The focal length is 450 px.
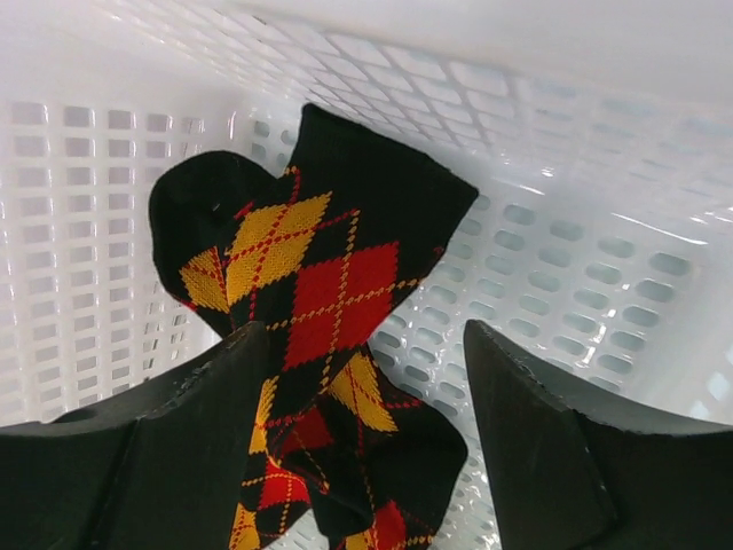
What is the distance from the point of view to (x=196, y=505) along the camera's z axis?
89mm

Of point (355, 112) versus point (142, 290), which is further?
point (142, 290)

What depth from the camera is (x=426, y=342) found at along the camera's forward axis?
0.184 m

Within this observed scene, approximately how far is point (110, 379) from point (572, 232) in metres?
0.208

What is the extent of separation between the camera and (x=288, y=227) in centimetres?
16.8

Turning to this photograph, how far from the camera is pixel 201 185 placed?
18.0 cm

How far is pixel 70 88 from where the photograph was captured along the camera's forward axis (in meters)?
0.144

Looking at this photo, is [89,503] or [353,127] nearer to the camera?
[89,503]

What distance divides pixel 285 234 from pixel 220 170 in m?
0.040

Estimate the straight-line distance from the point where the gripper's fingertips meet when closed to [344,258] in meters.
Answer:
0.025

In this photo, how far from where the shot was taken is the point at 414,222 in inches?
6.11

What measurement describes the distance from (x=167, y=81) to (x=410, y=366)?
14.4cm

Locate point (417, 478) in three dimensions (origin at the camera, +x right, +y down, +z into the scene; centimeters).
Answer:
(2.2, 8.7, 18.5)

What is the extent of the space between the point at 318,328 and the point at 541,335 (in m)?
0.081

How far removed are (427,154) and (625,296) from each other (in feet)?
0.270

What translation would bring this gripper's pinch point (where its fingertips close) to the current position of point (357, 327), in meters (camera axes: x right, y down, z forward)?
(-0.001, 0.002, 0.007)

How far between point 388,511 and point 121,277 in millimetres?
152

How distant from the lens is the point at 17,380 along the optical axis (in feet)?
0.573

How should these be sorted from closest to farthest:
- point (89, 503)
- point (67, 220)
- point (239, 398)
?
1. point (89, 503)
2. point (239, 398)
3. point (67, 220)

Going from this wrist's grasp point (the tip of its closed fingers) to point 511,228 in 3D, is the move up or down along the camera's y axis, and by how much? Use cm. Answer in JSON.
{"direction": "up", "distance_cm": 3.2}

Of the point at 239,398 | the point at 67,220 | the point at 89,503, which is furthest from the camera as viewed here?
the point at 67,220

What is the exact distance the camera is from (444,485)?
18.1 cm

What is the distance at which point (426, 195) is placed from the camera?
15.4 centimetres

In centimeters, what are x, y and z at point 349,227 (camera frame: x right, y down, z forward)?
(-0.6, -1.5, 16.1)

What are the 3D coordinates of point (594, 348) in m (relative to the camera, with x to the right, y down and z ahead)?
(0.081, 0.028, 0.156)

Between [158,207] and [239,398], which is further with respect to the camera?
[158,207]

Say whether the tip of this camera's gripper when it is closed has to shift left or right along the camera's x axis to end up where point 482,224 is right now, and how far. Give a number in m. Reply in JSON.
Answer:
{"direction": "right", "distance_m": 0.044}
